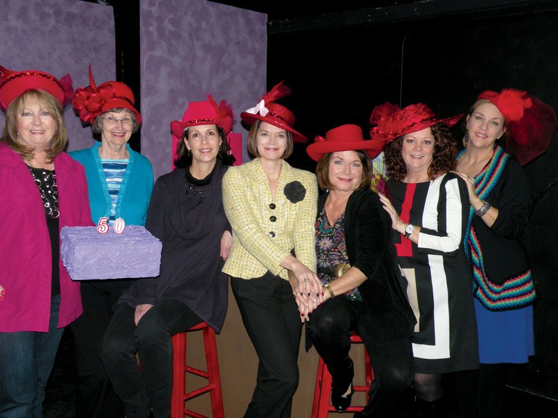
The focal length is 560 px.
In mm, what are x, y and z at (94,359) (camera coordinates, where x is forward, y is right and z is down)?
(2783, -919, 748)

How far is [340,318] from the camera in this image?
2.61 metres

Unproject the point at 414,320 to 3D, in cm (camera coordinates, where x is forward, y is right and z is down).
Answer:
(278, 68, 55)

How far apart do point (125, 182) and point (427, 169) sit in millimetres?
1622

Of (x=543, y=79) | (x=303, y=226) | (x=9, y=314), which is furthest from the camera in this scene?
(x=543, y=79)

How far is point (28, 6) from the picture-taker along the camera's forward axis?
15.6ft

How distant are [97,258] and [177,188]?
2.11 ft

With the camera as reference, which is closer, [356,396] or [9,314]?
[9,314]

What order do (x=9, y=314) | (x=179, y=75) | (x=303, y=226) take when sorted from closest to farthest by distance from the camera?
1. (x=9, y=314)
2. (x=303, y=226)
3. (x=179, y=75)

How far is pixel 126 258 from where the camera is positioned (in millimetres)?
2543

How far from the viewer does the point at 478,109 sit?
10.1 ft

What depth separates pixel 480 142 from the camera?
2990 millimetres

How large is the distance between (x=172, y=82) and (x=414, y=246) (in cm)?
259

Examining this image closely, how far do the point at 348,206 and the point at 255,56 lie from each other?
2.90 meters

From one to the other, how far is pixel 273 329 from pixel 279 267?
0.96ft

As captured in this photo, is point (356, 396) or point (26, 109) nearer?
point (26, 109)

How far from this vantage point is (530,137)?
3.13 m

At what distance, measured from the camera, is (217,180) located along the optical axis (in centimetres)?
297

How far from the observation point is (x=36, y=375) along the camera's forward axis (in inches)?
95.9

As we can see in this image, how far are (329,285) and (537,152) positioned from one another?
4.75 ft

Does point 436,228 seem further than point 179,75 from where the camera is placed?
No

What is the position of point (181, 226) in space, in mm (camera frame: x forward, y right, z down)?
(2879, -505, 88)

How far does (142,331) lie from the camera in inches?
103
